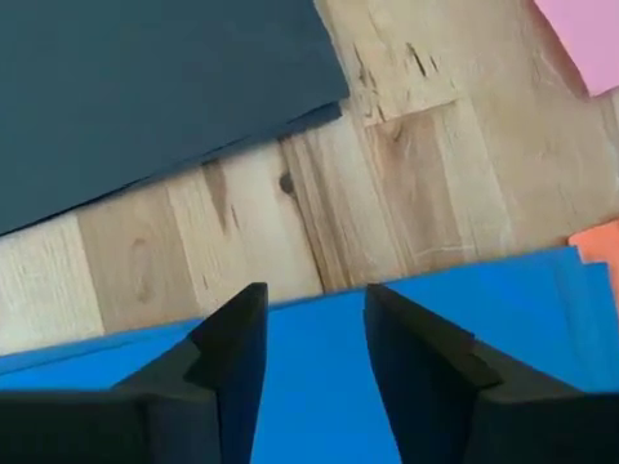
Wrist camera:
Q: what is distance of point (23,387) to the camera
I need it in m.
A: 0.172 m
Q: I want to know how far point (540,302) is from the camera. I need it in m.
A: 0.163 m
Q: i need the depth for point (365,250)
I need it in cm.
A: 17.1 cm
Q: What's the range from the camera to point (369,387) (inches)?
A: 6.5 in
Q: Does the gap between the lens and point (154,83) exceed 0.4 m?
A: No
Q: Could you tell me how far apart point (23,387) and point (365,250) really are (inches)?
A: 6.2 in
